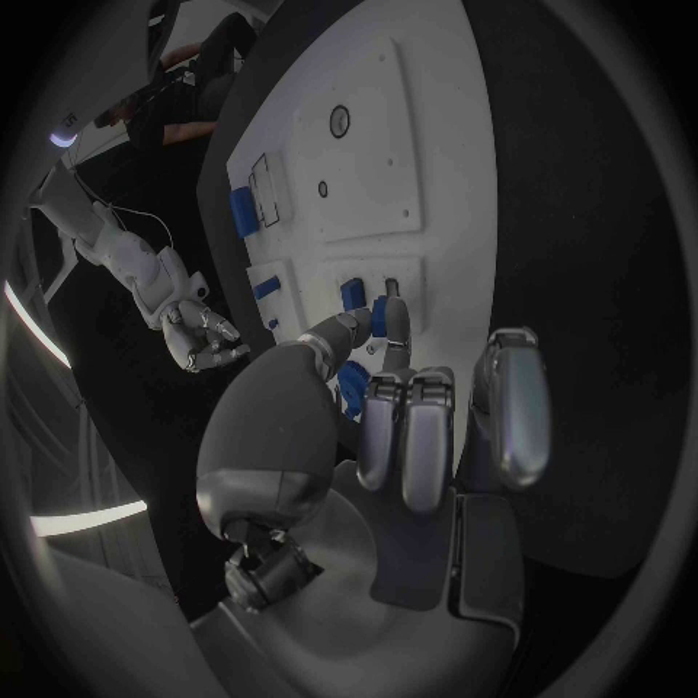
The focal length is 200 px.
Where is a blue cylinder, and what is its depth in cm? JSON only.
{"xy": [240, 199], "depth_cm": 23.5}
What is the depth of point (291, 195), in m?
0.200
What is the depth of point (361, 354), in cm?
23.7
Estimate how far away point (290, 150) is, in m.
0.171
